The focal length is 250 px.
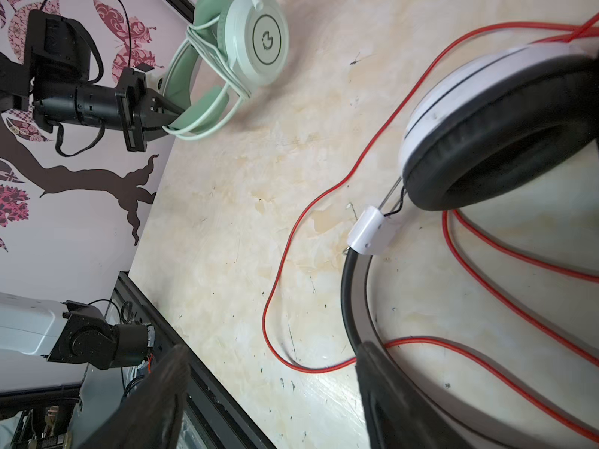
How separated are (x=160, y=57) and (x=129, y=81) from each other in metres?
0.449

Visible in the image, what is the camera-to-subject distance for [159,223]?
571 mm

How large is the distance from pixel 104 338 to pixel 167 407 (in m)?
0.395

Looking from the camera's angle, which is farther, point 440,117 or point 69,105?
point 69,105

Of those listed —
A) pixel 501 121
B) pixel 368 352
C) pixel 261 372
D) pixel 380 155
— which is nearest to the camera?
pixel 368 352

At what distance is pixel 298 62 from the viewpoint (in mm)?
393

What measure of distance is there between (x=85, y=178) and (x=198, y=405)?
1.892 ft

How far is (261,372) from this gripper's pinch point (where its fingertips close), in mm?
222

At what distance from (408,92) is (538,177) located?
132 mm

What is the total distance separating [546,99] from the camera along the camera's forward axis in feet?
0.397

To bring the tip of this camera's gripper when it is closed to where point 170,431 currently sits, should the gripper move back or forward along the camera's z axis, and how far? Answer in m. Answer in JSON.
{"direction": "back", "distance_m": 0.017}

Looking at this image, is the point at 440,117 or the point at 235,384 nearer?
the point at 440,117

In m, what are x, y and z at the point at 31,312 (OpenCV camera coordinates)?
(-0.349, 0.109, 0.294)

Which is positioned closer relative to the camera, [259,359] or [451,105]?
[451,105]

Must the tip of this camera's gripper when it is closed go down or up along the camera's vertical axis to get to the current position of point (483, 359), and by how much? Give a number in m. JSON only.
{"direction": "down", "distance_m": 0.035}

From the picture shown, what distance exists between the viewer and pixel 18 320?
28.5cm

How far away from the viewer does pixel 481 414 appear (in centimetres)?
17.7

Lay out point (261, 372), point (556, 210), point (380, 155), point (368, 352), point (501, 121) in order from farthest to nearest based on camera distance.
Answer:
point (261, 372) → point (380, 155) → point (556, 210) → point (501, 121) → point (368, 352)

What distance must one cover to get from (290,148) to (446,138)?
23.9 centimetres

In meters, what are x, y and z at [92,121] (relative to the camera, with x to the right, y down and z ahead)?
(-0.307, -0.143, 0.334)

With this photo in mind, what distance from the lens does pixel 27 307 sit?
29.3cm

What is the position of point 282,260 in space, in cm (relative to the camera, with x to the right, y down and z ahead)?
(-2.3, 4.0, 30.7)

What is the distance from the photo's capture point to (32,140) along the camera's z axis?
1.606 ft

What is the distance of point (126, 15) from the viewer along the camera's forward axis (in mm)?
585

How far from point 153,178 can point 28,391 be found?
0.568 metres

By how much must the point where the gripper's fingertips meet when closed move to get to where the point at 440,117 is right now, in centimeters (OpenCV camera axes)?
(8.5, -10.0, 4.5)

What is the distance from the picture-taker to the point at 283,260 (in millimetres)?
306
